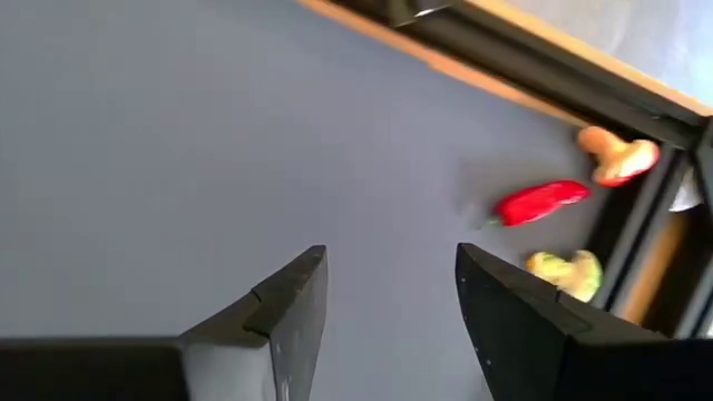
(1) What's the distance to the red pepper located at column 539, row 201 from the camera position? Reply in plain English.
Solution: Somewhere near 18.4 centimetres.
(2) What is the direct line distance between the red pepper located at column 539, row 201 and point column 694, row 103? Reply in plain English.
Solution: Best guess: 9.1 centimetres.
(3) Give me the depth of point column 643, row 272. Reply in plain English.
Solution: Somewhere near 19.2 centimetres.
(4) Find the distance between point column 109, row 328 and point column 643, row 272. Reply in plain English.
Solution: The distance is about 28.2 centimetres.
(5) Guess how far point column 567, row 290 is from the lens. Reply in plain English.
Solution: 18.5 centimetres.
(6) In this picture, how far from the camera is point column 638, row 263? Reply in plain English.
Solution: Somewhere near 18.6 centimetres.
(7) How far from the camera would you say point column 694, row 103 is? Reply in plain English.
Solution: It's about 18.0 centimetres away.
(8) Checking: how far is point column 109, row 328 from my camera right now? Reply in plain English.
Solution: About 18.3 centimetres.
